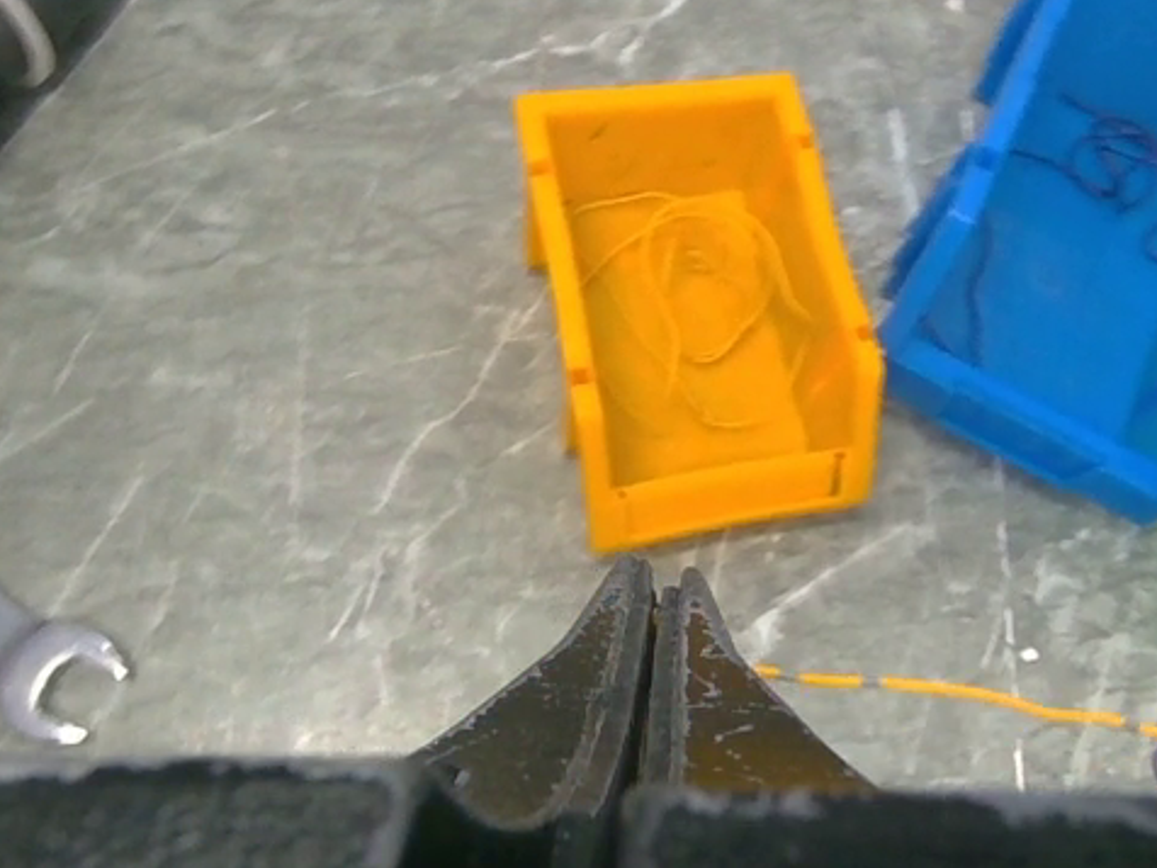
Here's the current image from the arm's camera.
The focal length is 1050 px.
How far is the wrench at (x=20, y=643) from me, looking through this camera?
Around 39.0 cm.

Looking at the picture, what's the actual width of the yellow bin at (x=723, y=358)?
12.0 cm or so.

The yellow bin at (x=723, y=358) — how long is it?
around 18.2 cm

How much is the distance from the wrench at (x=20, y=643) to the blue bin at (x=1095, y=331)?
About 48.9 cm apart.

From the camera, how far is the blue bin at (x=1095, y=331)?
About 52.4 cm from the camera.

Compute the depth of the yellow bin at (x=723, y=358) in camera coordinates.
Approximately 48.3 cm.

